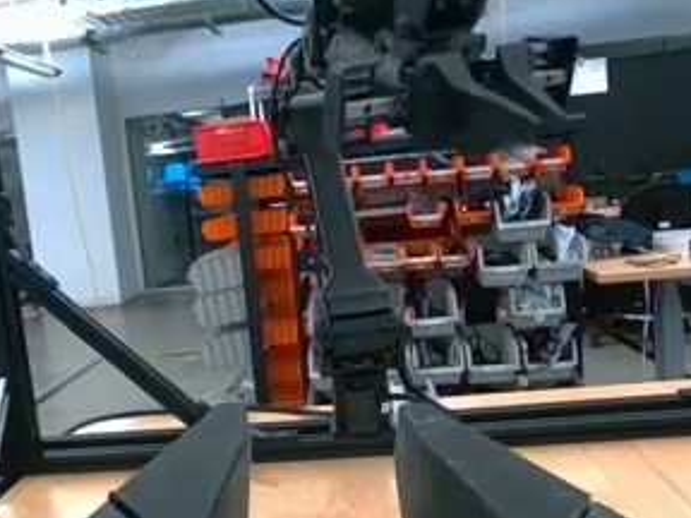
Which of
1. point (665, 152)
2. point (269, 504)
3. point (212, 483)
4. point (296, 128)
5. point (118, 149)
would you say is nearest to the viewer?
point (212, 483)

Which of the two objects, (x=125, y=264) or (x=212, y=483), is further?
(x=125, y=264)

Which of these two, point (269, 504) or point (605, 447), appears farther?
point (605, 447)

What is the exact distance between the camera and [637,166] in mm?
4467

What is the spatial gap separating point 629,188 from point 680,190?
16.27 inches

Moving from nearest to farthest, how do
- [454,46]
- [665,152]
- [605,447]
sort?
[454,46] < [605,447] < [665,152]

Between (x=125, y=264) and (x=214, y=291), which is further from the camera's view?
(x=125, y=264)

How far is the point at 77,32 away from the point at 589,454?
199.11 inches

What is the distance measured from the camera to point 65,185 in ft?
17.06

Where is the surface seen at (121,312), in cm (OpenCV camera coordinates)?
(-146.1, 35.1, 489.1)

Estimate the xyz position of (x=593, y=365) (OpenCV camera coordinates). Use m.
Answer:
(1.104, 0.489, 3.658)

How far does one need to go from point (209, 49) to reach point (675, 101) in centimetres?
287.0

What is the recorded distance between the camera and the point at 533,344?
239.0cm

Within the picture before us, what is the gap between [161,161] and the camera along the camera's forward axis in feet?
17.34

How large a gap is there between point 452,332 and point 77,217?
3633mm

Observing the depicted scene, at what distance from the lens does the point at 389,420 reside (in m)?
0.78

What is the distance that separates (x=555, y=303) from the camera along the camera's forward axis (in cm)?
230.3

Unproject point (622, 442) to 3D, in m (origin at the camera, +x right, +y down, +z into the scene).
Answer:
(0.252, 0.171, 0.745)

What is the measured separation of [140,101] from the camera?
5.30m

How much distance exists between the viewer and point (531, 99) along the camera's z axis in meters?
0.47

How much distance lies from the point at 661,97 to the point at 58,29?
3666 mm

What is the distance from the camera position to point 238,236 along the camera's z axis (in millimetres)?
2668

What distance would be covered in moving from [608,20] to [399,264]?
338.9 cm
